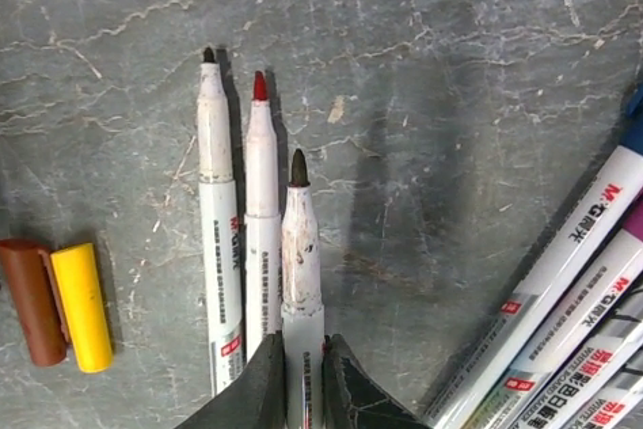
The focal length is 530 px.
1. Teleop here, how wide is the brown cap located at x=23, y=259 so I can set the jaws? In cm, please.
1.2 centimetres
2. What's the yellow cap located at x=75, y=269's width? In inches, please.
0.4 inches
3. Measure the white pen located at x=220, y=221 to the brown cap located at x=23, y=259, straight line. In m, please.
0.064 metres
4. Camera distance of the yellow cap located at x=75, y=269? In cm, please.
15.5 centimetres
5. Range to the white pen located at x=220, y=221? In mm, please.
142 millimetres
